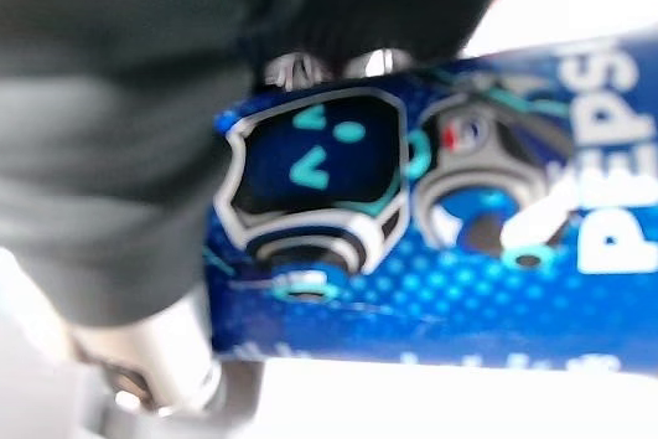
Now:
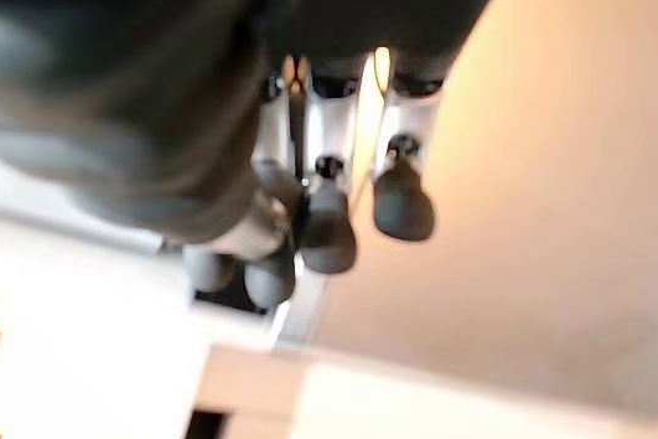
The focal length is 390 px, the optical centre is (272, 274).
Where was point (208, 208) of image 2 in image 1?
on the gripper
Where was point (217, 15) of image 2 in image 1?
on the gripper
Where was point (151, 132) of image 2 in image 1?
on the gripper
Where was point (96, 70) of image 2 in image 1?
on the gripper
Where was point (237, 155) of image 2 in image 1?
on the gripper
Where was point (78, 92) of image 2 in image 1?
on the gripper
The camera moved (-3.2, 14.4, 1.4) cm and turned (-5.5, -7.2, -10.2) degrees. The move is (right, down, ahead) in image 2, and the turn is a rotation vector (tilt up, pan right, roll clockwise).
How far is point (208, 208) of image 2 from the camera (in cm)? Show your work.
Same point in image 1: it moves with the camera, so can't triangulate
Estimated depth: about 7.3 cm
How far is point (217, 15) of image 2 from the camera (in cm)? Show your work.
Same point in image 1: it moves with the camera, so can't triangulate
Estimated depth: about 4.3 cm
